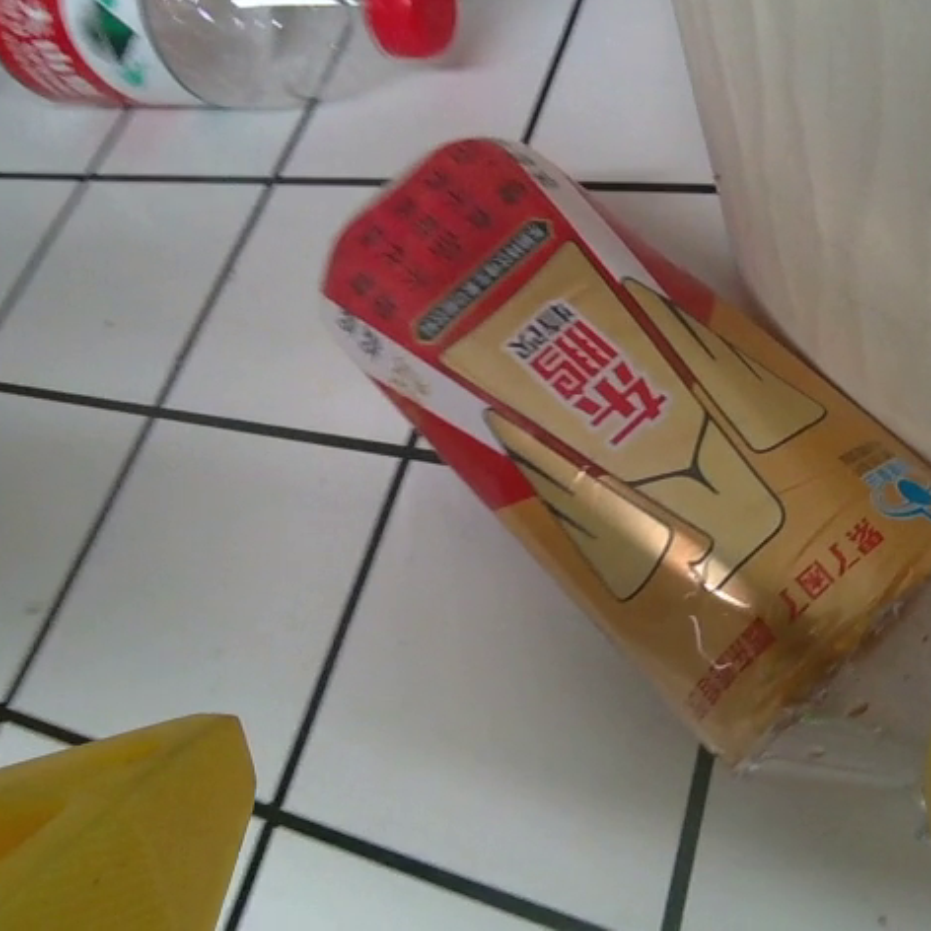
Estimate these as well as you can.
In its own frame, the gripper should go toward the red cap by 5.6 centimetres to the left and 9.2 centimetres up.
The sideways and vertical offset from the gripper's axis to the bottle located at 99,44 is 17.6 centimetres to the left and 8.5 centimetres up.
The gripper's remaining advance to be level with the bottle located at 99,44 is 25.5 centimetres.
The range from the camera to the red cap is 25.5 centimetres.
